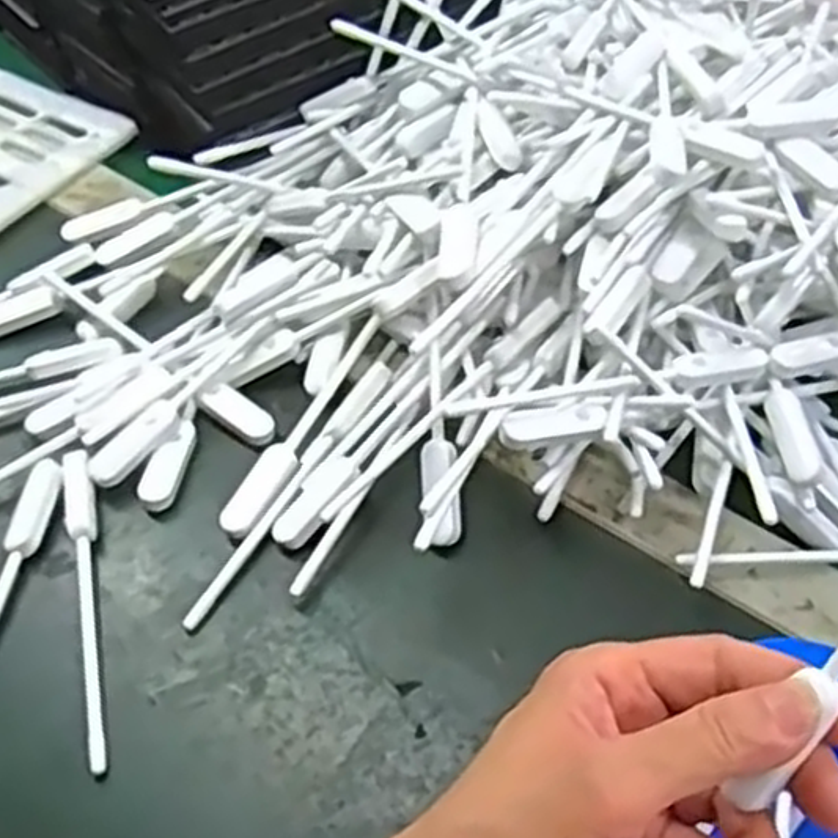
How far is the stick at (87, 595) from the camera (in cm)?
43.1
